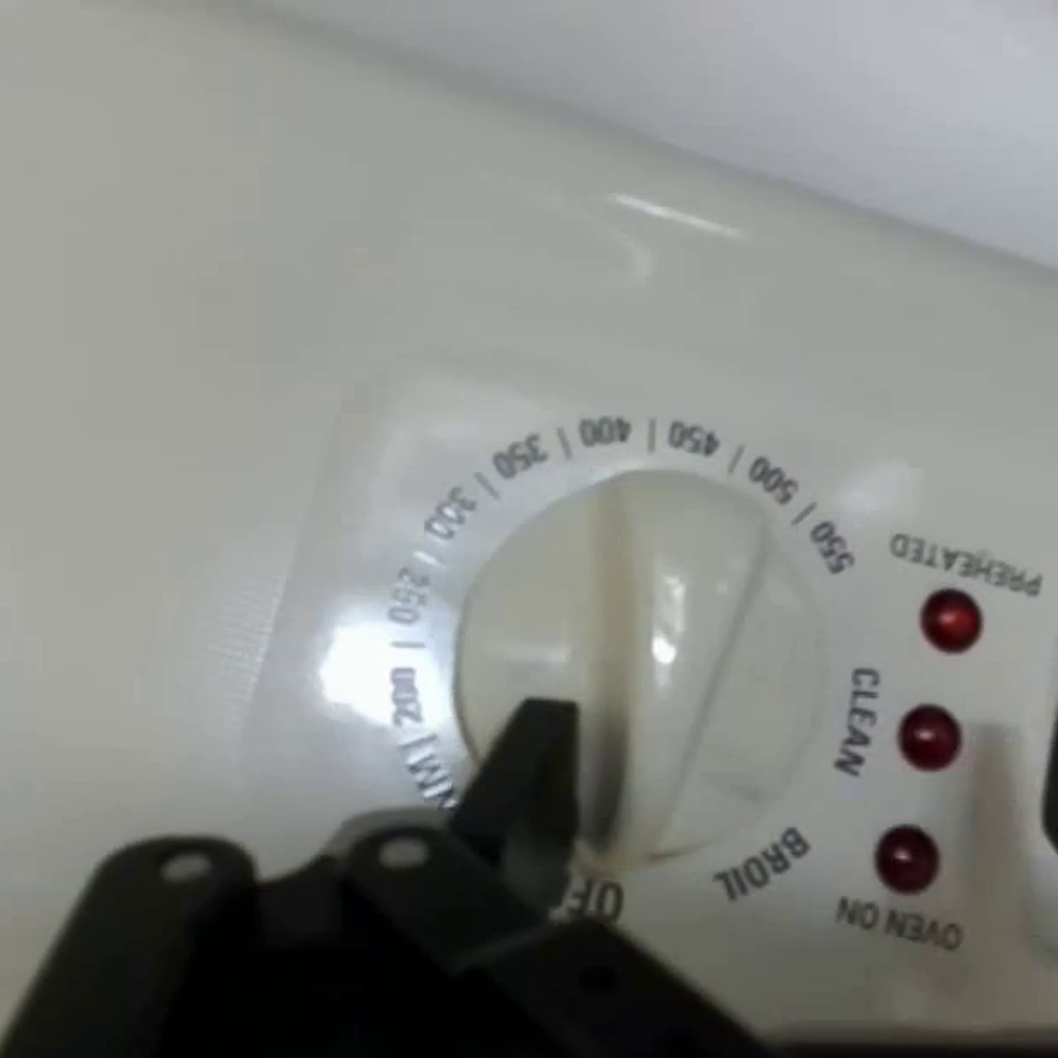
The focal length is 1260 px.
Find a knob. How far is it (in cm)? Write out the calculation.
Position in the image: (634, 614)
Endpoints: (567, 499), (709, 841)
Size in pixels = sqrt((709 - 567)^2 + (841 - 499)^2) = 370 px
Real size ≈ 5.1 cm
Distance from the camera = focal length * real size / size in pixels = 1260 * 5.1 / 370 = 17.4 cm
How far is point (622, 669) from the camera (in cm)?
17.3
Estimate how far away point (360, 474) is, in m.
0.176
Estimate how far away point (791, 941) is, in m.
0.176
